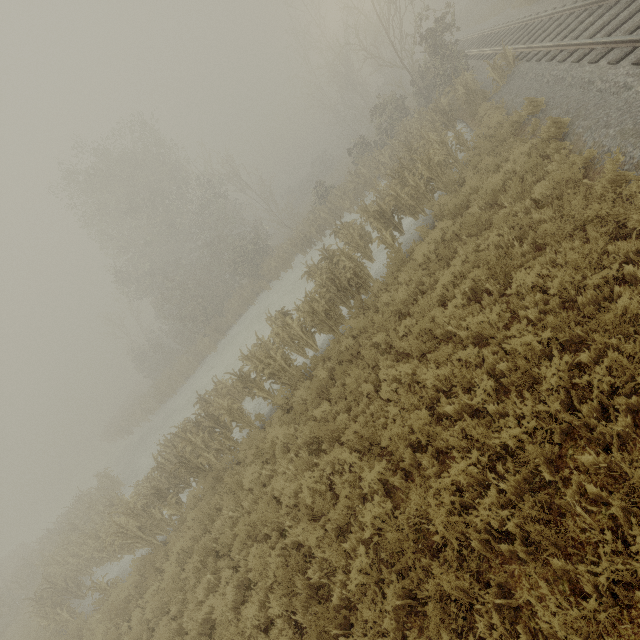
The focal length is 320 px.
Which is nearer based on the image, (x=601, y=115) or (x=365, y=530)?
(x=365, y=530)

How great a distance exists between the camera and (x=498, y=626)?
3.24 metres

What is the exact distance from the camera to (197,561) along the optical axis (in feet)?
26.0

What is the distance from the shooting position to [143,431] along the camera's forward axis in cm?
2969

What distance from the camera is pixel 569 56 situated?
9.87 m

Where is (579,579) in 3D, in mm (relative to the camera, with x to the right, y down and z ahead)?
(2680, 2680, 3305)

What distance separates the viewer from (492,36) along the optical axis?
66.8 ft

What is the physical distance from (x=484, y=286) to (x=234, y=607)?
826cm

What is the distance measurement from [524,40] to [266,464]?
20.6 metres

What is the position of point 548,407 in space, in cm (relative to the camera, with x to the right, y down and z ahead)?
(327, 125, 458)

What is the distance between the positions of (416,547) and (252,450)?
621cm

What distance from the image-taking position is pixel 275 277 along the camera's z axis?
25984 millimetres

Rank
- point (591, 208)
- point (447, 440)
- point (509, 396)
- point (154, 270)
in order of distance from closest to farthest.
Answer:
point (509, 396) < point (447, 440) < point (591, 208) < point (154, 270)

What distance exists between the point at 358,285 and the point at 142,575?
39.7ft

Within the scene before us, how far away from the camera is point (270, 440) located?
8.84 meters

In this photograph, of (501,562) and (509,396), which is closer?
(501,562)

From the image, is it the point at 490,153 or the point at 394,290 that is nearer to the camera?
the point at 394,290

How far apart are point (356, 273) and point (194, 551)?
9.06m

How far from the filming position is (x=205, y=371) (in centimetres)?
2591

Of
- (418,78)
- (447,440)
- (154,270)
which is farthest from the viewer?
(154,270)

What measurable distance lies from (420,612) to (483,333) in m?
4.36

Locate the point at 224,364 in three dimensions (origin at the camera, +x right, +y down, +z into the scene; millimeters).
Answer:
(-6766, 3153, 22672)
